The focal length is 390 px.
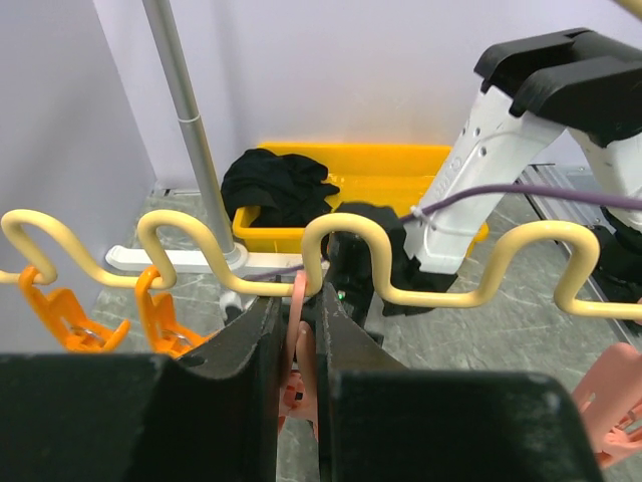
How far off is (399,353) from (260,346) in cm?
43.8

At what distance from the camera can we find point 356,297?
0.39 meters

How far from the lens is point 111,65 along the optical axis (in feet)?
2.04

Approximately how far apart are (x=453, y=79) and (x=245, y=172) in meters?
0.39

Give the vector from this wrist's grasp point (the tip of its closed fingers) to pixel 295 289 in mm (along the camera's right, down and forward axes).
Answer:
(-2, -3, -28)

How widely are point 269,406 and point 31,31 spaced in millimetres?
573

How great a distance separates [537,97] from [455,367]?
12.76 inches

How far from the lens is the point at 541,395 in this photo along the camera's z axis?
3.2cm

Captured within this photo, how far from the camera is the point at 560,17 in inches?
23.70

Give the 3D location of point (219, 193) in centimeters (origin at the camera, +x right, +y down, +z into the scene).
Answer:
(-12.7, -6.3, 49.5)

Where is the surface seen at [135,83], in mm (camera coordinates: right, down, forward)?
(-309, -269, 655)

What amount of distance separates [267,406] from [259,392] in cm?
1.2

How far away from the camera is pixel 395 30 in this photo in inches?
24.01

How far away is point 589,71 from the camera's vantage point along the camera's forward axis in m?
0.28

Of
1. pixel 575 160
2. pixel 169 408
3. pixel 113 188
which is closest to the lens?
pixel 169 408

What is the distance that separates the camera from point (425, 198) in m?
0.40

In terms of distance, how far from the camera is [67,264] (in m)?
0.51

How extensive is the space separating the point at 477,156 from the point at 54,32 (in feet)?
1.76

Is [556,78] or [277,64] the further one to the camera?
[277,64]

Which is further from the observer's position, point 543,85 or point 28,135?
point 28,135

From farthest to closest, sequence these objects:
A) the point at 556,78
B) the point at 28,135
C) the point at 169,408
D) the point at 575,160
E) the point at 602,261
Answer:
the point at 575,160 > the point at 602,261 > the point at 28,135 > the point at 556,78 > the point at 169,408

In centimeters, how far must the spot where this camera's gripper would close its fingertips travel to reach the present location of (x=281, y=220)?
47.6

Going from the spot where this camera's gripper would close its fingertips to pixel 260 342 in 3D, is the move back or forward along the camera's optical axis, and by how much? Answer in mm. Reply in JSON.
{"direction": "back", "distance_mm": 62}

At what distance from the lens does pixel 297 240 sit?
0.58 m

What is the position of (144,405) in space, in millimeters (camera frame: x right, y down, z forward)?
(-16, 15, 36)

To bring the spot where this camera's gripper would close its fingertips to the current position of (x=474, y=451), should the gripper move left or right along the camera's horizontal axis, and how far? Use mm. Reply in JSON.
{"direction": "right", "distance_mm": 18}

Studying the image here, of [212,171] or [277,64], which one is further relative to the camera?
[277,64]
